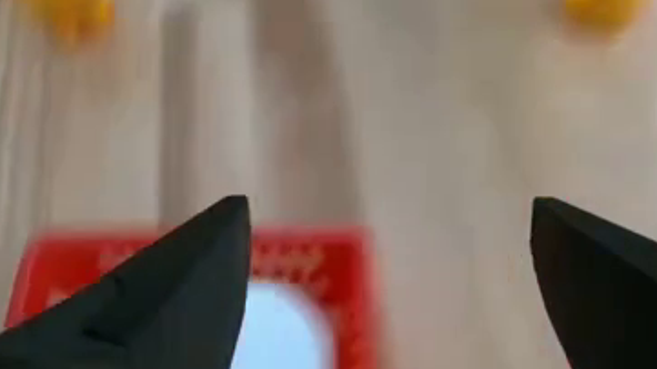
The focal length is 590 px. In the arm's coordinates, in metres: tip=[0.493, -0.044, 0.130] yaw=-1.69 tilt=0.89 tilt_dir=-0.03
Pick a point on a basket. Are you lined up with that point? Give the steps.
Basket: pixel (352, 266)
Spot straight below the gripper: (412, 341)
Offset right in the image: about -0.017 m
Offset up in the image: about 0.013 m
Image right, in the arm's axes = (cos(yaw), sin(yaw)) = (cos(-1.69), sin(-1.69)) = (-0.119, -0.993)
Image up, in the arm's axes = (-sin(yaw), cos(yaw)) = (0.993, -0.119)
Move = offset right * image right + offset up * image up = -0.017 * (-0.119, -0.993) + 0.013 * (0.993, -0.119) = (0.015, 0.015) m
Goal = tip + move = (0.493, -0.044) + (0.015, 0.015) = (0.508, -0.029) m
Distance to move = sqrt(0.015^2 + 0.015^2) = 0.021 m
Lined up (within 0.02 m)? 0.021 >= 0.02, so no
